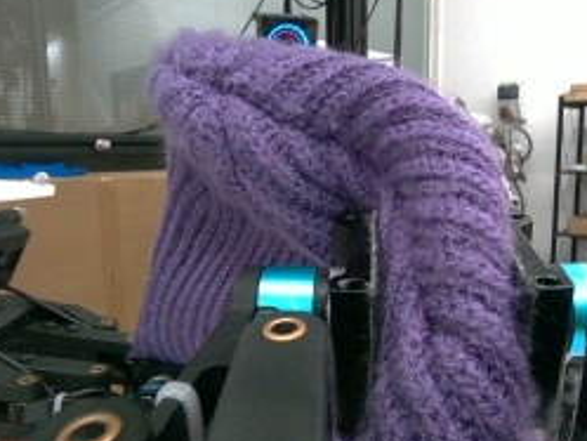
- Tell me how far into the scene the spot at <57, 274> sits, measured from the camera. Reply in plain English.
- In camera coordinates, the spot at <57, 274> has a depth of 1657 millimetres.
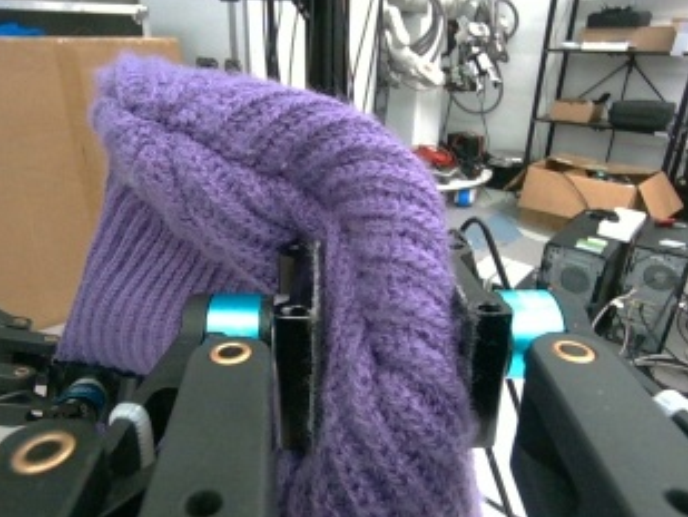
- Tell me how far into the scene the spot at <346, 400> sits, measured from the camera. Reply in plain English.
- In camera coordinates, the spot at <346, 400> has a depth of 79 millimetres.
